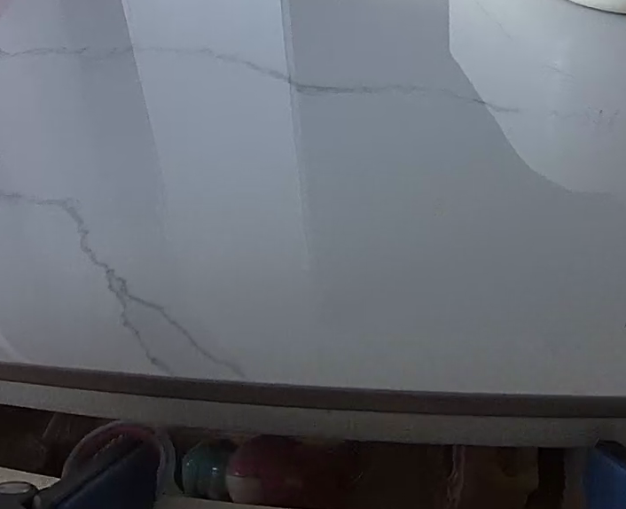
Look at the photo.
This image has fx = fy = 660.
**Question:** What's the distance to pixel (513, 43) from the camera position? Reply in plain English.
**Answer:** It's roughly 26.2 centimeters from the lens.

**Question:** What's the depth of pixel (412, 261) in this frame? Reply in plain English.
**Answer:** It's 16.5 centimeters away.

**Question:** How far is pixel (131, 11) beyond pixel (462, 231) as seen from the camera? Reply in plain English.
**Answer:** by 16.6 centimeters

**Question:** farther from camera: pixel (238, 363) or pixel (623, 479)? Reply in plain English.
**Answer:** Farther: pixel (238, 363)

**Question:** How far is pixel (511, 356) from where the picture was taken? Reply in plain English.
**Answer:** Pixel (511, 356) sits about 13.8 centimeters away.

